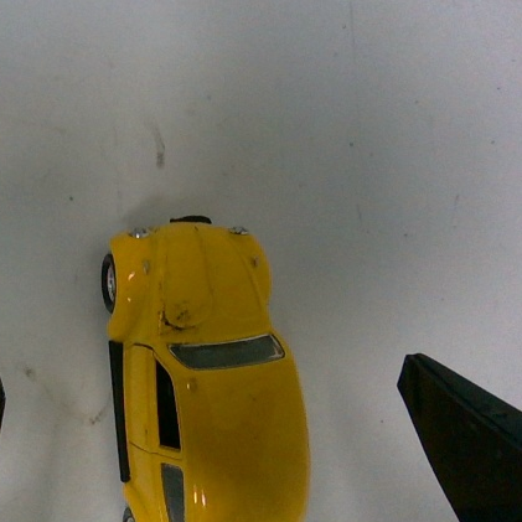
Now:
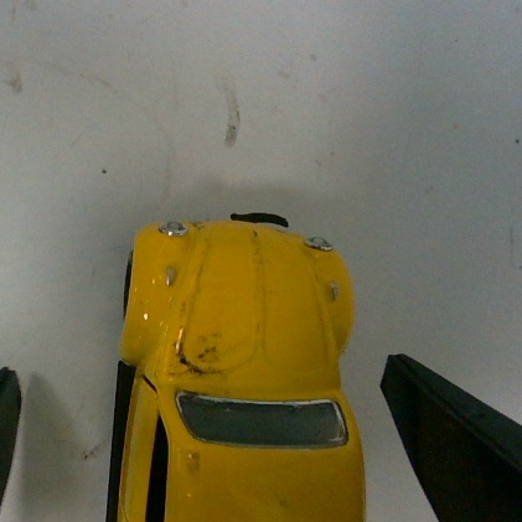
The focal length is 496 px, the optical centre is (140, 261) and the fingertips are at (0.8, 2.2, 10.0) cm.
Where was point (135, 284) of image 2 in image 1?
[119, 277]
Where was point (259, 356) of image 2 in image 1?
[216, 312]
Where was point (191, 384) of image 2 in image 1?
[176, 338]
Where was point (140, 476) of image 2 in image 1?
[149, 414]
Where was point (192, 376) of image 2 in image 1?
[175, 332]
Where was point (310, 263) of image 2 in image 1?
[236, 244]
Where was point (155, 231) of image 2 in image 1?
[126, 236]
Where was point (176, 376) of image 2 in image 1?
[164, 335]
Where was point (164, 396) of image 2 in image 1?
[159, 349]
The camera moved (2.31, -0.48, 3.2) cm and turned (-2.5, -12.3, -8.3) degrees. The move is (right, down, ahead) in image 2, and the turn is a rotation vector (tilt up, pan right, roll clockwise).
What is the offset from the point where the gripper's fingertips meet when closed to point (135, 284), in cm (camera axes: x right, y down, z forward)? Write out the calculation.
Same point in image 1: (119, 277)
Lens distortion: small
Without the rotation = (119, 277) rotated by (2.5, 12.3, 8.3) degrees = (225, 260)
Disparity in x = 225 - 135 = 90 px
Pixels from centre = 225 - 140 = 85 px
Depth = (focal length · move right - pixels from centre · move ahead) / disparity = (496 · 2.31 - 85 · 3.2) / 90 = (1145.76 - 272) / 90 = 873.76 / 90 = 9.7 cm
Right of the camera = (x - centre x) · depth / focal length = (135 - 140) · 9.7 / 496 = -0.1 cm
Down from the camera = (y - centre y) · depth / focal length = (284 - 261) · 9.7 / 496 = 0.4 cm
From the fingertips = (right, down, depth) - fingertips = (-0.1, 0.4, 9.7) - (0.8, 2.2, 10.0) = (-0.9, -1.8, -0.3) cm
Between the fingers? maybe
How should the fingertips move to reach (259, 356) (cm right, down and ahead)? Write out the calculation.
Same point in image 1: (216, 312)
Lens distortion: small
Without the rotation = (216, 312) rotated by (2.5, 12.3, 8.3) degrees = (322, 311)
Disparity in x = 322 - 259 = 63 px
Pixels from centre = 322 - 140 = 182 px
Depth = (focal length · move right - pixels from centre · move ahead) / disparity = (496 · 2.31 - 182 · 3.2) / 63 = (1145.76 - 582.4) / 63 = 563.36 / 63 = 8.9 cm
Right of the camera = (x - centre x) · depth / focal length = (259 - 140) · 8.9 / 496 = 2.1 cm
Down from the camera = (y - centre y) · depth / focal length = (356 - 261) · 8.9 / 496 = 1.7 cm
From the fingertips = (right, down, depth) - fingertips = (2.1, 1.7, 8.9) - (0.8, 2.2, 10.0) = (1.3, -0.5, -1.1) cm
Between the fingers? yes
